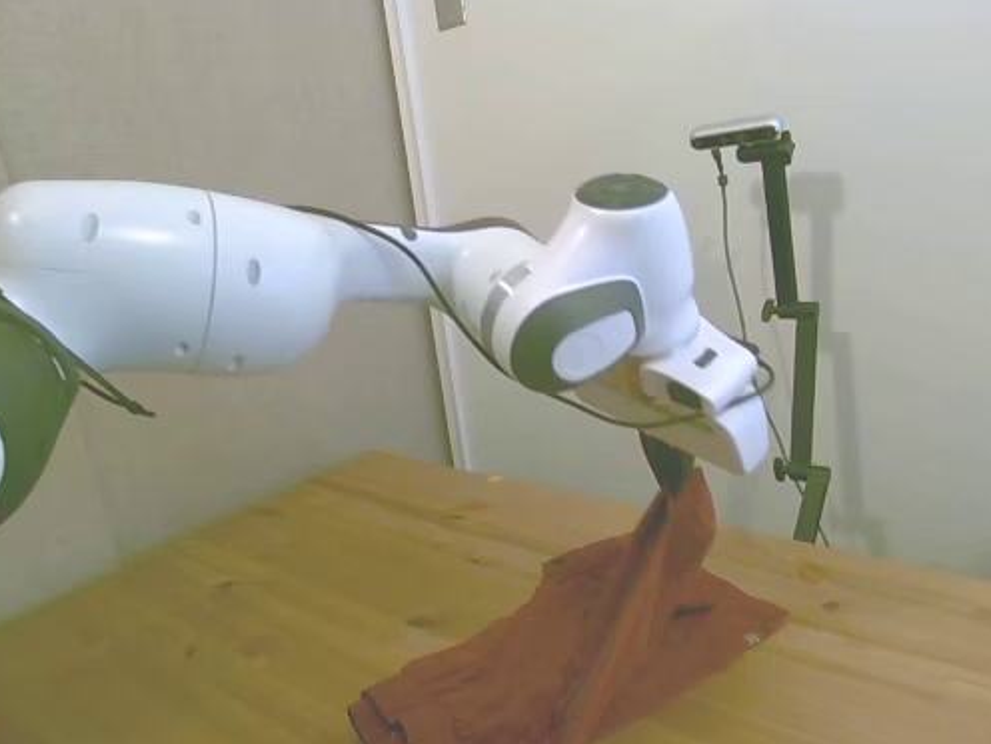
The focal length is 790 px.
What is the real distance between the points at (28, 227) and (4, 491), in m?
0.133
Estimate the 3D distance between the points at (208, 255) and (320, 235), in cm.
7.3
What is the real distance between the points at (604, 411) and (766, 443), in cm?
16.1
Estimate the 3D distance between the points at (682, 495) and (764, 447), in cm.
13.7
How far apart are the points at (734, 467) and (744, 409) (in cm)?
5.8
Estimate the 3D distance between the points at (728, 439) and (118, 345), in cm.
44.7
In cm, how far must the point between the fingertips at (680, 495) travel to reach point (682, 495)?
2.1
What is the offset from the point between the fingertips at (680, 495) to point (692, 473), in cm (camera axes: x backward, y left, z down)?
2.8, -0.5, -2.6
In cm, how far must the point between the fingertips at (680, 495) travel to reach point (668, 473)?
4.0
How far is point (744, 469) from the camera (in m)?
0.649
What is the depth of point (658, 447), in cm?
74.2
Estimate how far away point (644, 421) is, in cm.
71.9
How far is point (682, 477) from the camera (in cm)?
74.6
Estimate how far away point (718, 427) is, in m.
0.630
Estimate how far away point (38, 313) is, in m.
0.394
